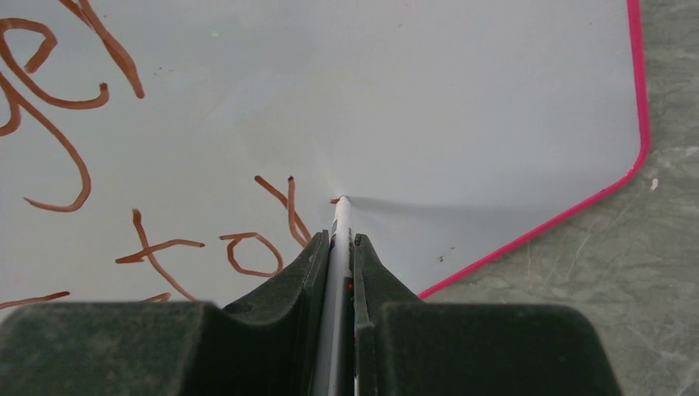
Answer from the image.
What's the distance from my viewpoint to pixel 397,225? In cm, please. Answer in JSON. -> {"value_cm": 20.3}
Would you say the white marker sits under 30 cm away from the camera? Answer in JSON. -> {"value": true}
From the camera, how far is the board located at 494,107? In cm, please. Answer in JSON. -> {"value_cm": 17.7}
